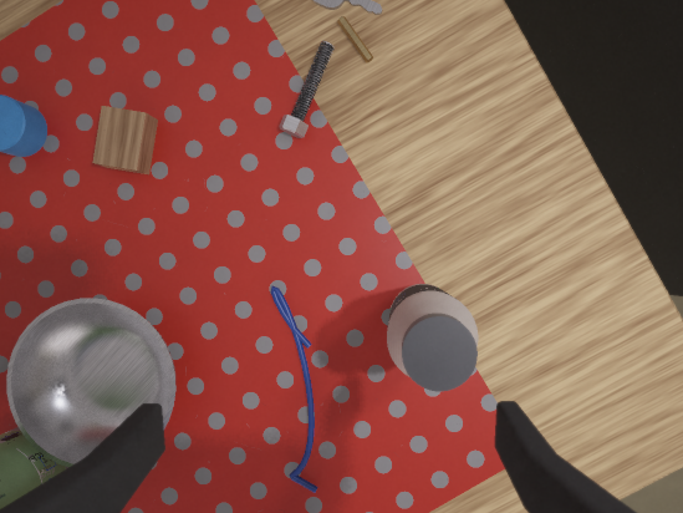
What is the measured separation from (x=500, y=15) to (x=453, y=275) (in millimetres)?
175

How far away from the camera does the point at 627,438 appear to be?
0.319 metres

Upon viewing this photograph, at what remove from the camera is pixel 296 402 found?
0.342m

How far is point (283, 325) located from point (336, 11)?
0.214 metres

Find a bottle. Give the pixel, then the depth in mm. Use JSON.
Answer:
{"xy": [432, 338], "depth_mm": 197}

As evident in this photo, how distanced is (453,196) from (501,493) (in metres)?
0.203

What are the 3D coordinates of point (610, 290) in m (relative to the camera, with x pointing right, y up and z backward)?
(0.178, -0.023, -0.322)

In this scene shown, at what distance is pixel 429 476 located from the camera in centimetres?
33.2

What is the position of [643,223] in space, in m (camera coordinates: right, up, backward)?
(0.395, 0.043, -0.631)

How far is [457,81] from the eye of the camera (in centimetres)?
33.5

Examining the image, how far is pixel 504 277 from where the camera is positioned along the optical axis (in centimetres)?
33.0

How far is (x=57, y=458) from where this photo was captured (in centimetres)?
32.8

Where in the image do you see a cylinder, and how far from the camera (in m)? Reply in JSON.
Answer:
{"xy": [9, 126], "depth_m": 0.342}

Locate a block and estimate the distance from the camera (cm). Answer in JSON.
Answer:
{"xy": [125, 140], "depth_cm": 34.0}

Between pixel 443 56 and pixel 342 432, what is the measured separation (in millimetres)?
261

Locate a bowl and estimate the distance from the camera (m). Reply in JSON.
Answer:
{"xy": [86, 376], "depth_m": 0.355}

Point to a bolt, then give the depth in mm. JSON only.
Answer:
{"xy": [307, 92], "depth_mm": 332}

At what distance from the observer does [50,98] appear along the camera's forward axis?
0.364 meters

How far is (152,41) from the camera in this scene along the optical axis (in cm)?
35.6
